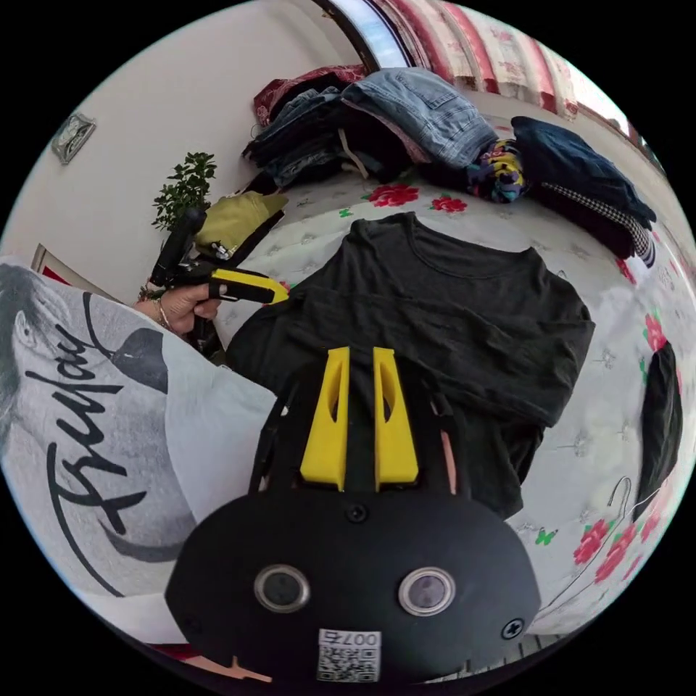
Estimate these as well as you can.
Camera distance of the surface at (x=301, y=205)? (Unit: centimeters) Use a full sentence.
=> The surface at (x=301, y=205) sits 57.8 cm from the camera.
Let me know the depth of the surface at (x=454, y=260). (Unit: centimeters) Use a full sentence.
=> The surface at (x=454, y=260) appears at a camera distance of 29.1 cm.
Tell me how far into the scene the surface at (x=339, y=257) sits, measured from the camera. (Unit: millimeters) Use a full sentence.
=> The depth of the surface at (x=339, y=257) is 360 mm.
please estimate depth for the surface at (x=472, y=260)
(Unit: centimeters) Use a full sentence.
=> Relative to the camera, the surface at (x=472, y=260) sits at a depth of 28.0 cm.
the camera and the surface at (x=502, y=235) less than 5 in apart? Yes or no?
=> No
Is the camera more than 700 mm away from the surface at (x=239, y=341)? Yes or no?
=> No
